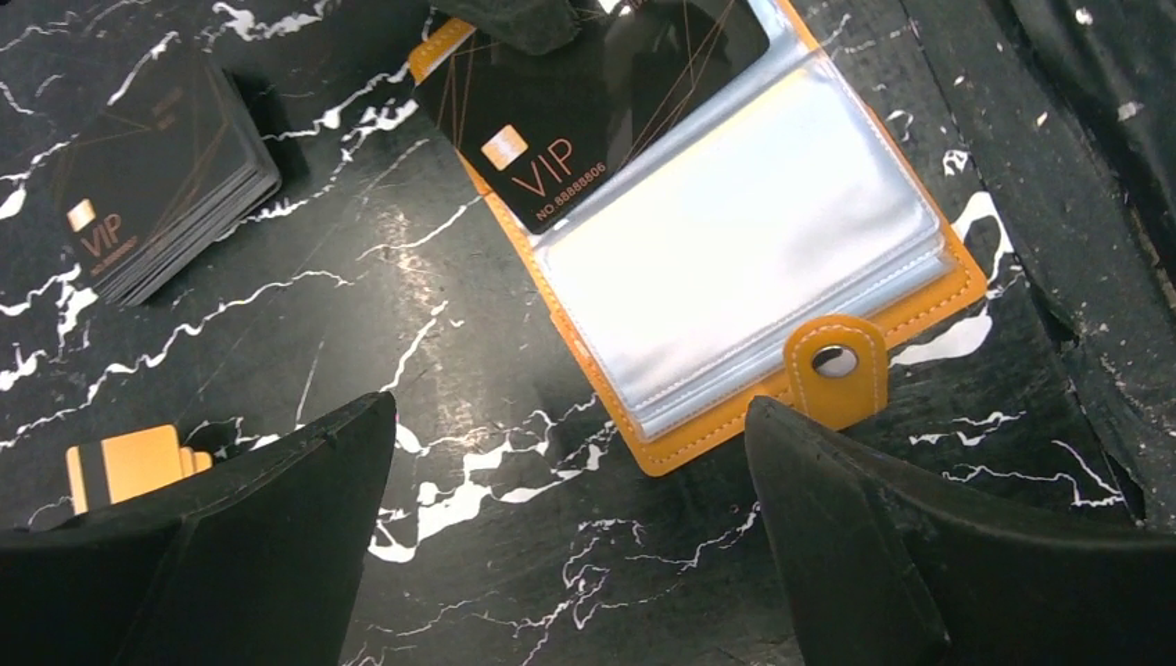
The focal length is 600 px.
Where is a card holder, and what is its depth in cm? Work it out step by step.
Position in the image: (766, 242)
Edge pixels: (568, 346), (901, 157)
Size in the image = √((901 - 568)² + (346 - 157)²) = 383 px
Actual size ≈ 10.3 cm
Depth = focal length · actual size / size in the image = 600 · 10.3 / 383 = 16.1 cm
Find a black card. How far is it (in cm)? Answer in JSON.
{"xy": [549, 118], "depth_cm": 16.7}
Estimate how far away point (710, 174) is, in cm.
16.3
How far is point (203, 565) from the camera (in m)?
0.074
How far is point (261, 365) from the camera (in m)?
0.220
